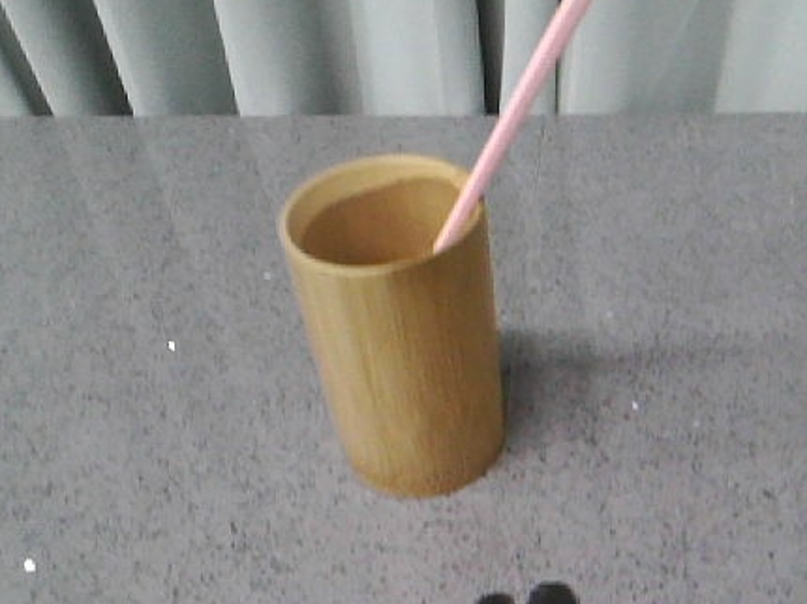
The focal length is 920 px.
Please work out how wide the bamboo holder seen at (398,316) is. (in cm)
Roughly 7.7cm.
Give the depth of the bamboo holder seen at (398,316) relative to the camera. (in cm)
The camera is 34.6cm from the bamboo holder seen at (398,316).
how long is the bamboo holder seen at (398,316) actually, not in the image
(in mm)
149mm or so.
